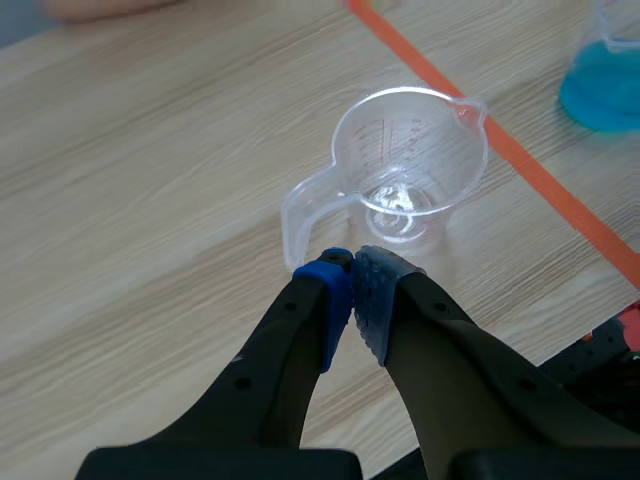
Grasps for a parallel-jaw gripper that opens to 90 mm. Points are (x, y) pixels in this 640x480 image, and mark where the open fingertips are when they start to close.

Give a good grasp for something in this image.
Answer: [[302, 169], [388, 179]]

